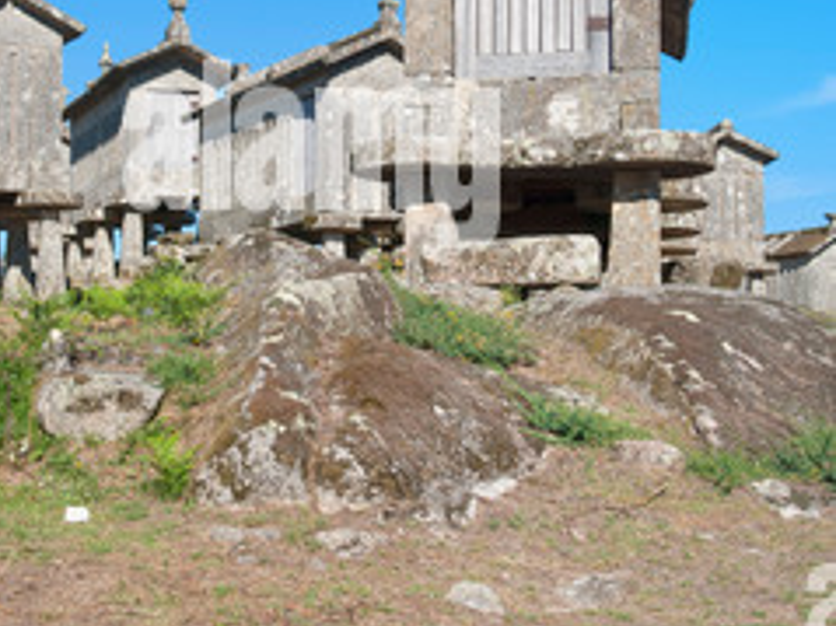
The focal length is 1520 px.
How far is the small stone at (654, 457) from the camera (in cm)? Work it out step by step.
Edge pixels: (615, 450), (684, 458)
Actual size ≈ 35.7 cm
Size in pixels = √((684 − 615)² + (458 − 450)²) = 69 px
Distance from the camera = focal length × actual size ÷ size in pixels = 1520 × 35.7 ÷ 69 = 786.4 cm
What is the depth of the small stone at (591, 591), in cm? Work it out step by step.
Edge pixels: (558, 591), (624, 591)
Actual size ≈ 27.1 cm
Size in pixels = 624 − 558 = 66 px
Distance from the camera = focal length × actual size ÷ size in pixels = 1520 × 27.1 ÷ 66 = 624.1 cm
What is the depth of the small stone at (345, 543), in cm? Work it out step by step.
Edge pixels: (315, 542), (376, 542)
Actual size ≈ 25.8 cm
Size in pixels = 376 − 315 = 61 px
Distance from the camera = focal length × actual size ÷ size in pixels = 1520 × 25.8 ÷ 61 = 642.9 cm
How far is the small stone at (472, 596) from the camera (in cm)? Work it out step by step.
Edge pixels: (447, 592), (505, 611)
Actual size ≈ 23.8 cm
Size in pixels = √((505 − 447)² + (611 − 592)²) = 61 px
Distance from the camera = focal length × actual size ÷ size in pixels = 1520 × 23.8 ÷ 61 = 593.0 cm
